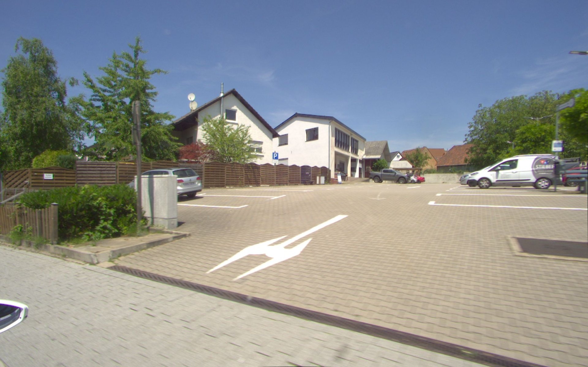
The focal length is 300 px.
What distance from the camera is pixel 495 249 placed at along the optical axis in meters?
5.04

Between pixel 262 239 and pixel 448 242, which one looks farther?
pixel 262 239

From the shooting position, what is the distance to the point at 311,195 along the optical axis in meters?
12.8

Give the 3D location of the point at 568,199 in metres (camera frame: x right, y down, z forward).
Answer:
(8.30, 0.29, 9.10)

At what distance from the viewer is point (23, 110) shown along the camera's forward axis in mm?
18568

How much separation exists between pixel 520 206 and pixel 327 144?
2667 cm

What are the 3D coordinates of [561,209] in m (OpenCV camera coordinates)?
(6.93, 0.51, 7.80)

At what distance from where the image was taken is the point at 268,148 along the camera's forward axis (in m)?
31.5

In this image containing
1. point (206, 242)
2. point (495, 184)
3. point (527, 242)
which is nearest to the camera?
point (527, 242)

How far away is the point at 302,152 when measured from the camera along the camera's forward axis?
38108 mm

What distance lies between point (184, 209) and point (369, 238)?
7.41m

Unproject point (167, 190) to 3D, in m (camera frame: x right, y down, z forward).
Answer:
(-3.31, 0.02, 7.87)

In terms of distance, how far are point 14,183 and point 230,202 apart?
1042 cm

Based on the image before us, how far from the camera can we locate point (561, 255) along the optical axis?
454 cm

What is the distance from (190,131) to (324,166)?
14.0m

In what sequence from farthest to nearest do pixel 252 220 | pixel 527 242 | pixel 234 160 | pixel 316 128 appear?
pixel 316 128
pixel 234 160
pixel 252 220
pixel 527 242

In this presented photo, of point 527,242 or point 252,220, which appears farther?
point 252,220

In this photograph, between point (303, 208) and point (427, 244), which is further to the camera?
point (303, 208)

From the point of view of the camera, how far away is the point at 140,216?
24.3ft

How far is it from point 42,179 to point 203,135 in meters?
13.8

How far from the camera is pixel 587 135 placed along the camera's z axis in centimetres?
1146

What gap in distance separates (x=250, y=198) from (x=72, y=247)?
742 centimetres

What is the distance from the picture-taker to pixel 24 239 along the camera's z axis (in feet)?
22.5
